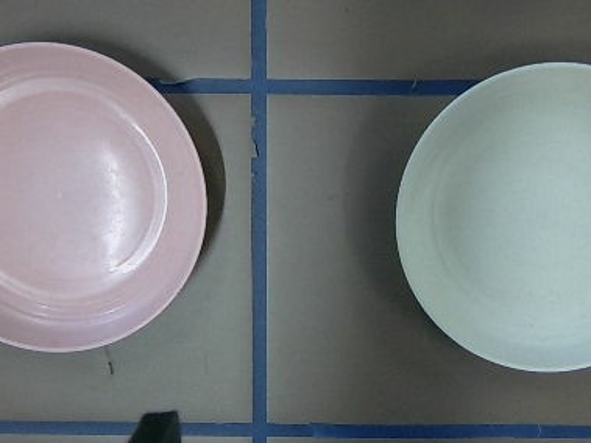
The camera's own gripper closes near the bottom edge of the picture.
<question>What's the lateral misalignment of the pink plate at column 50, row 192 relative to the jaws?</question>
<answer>Left: 20.9cm.</answer>
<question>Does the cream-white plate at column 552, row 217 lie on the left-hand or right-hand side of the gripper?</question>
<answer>Right.</answer>
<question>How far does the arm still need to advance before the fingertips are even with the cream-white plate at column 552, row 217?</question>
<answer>32.4cm.</answer>
